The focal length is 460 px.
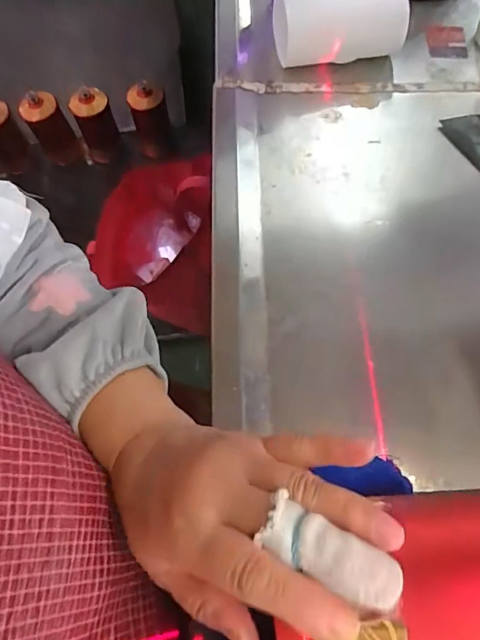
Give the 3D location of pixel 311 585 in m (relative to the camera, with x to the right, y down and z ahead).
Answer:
(0.029, 0.108, 0.188)

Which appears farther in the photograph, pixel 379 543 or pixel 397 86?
pixel 397 86

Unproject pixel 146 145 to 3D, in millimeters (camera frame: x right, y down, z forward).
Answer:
(-244, -459, 1228)

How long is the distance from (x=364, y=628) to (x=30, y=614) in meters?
0.15

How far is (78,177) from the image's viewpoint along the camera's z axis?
4.158 feet

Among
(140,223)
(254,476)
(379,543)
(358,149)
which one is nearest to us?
(379,543)

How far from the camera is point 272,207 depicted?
0.43 metres

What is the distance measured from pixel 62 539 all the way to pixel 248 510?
9.9cm

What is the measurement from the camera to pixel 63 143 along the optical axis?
1212 millimetres

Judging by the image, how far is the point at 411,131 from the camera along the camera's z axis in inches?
18.55

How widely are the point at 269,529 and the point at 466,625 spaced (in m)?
0.10

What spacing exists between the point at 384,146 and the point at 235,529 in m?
0.41

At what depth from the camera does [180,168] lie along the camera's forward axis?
814mm

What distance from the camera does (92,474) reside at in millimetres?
267

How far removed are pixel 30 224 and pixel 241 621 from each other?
0.914ft

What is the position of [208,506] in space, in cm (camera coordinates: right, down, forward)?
(-1.4, 8.4, 21.2)

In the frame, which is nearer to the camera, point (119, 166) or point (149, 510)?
point (149, 510)

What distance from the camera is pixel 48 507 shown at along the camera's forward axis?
231 mm

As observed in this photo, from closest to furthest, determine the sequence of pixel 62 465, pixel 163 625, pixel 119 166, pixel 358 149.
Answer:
pixel 62 465, pixel 163 625, pixel 358 149, pixel 119 166

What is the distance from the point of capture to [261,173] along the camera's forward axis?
45.0 cm

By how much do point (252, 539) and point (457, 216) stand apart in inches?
16.23

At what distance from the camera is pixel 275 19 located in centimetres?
48.8

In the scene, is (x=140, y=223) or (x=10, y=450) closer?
(x=10, y=450)
